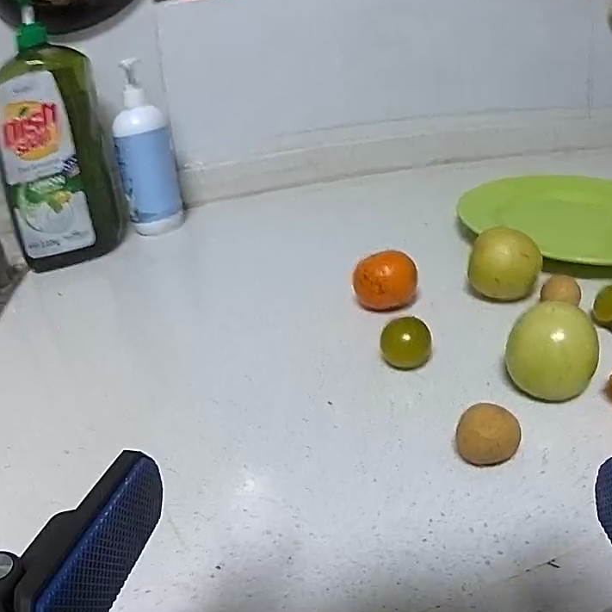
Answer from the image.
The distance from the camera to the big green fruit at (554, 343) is 242 millimetres.
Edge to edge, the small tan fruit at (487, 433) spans 28 millimetres.
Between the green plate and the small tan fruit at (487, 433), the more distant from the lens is the green plate.
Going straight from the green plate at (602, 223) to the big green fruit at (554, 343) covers 258 millimetres.
